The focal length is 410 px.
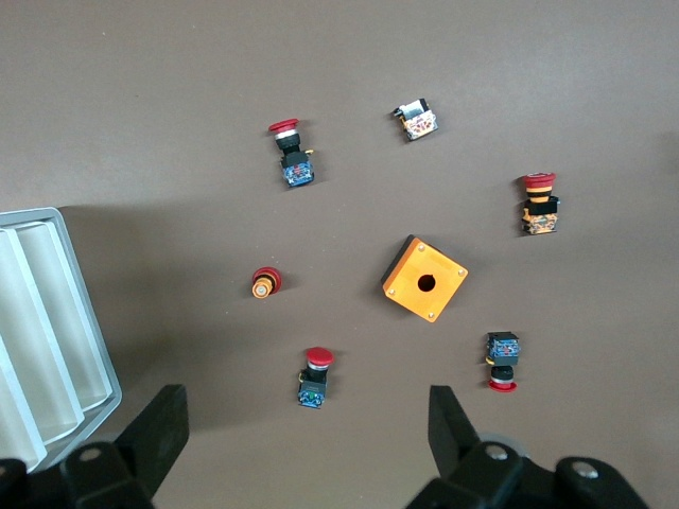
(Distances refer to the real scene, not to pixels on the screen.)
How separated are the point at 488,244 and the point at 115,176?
493 millimetres

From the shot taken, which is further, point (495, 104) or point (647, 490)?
point (647, 490)

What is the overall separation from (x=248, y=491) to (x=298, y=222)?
42.4 centimetres

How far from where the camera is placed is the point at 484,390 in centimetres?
59.3

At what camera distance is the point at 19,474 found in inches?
3.84

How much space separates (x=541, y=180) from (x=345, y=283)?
10.91 inches

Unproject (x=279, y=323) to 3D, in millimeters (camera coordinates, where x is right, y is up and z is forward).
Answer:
(-87, -89, 566)

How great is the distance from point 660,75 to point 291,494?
0.764 m

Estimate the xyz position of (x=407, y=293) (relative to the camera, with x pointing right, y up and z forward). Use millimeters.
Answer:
(78, -41, 494)

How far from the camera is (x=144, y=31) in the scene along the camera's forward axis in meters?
0.485

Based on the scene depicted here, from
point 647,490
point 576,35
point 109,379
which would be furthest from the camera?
point 647,490

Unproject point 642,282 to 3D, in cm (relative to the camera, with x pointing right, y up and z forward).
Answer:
(41.2, -3.2, 56.0)

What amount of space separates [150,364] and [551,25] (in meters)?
0.682

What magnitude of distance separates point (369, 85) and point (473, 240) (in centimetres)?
23.8

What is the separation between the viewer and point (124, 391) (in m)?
0.586

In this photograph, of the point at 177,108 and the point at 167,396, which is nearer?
the point at 167,396

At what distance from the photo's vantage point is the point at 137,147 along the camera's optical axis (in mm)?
514

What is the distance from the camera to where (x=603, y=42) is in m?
0.495

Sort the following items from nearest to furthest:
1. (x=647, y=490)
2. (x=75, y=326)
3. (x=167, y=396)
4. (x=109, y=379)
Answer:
(x=167, y=396) → (x=75, y=326) → (x=109, y=379) → (x=647, y=490)

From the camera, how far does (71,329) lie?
20.64 inches

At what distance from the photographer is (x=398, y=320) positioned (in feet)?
1.861

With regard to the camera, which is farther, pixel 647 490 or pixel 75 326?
pixel 647 490

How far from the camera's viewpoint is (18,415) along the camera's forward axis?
407 millimetres
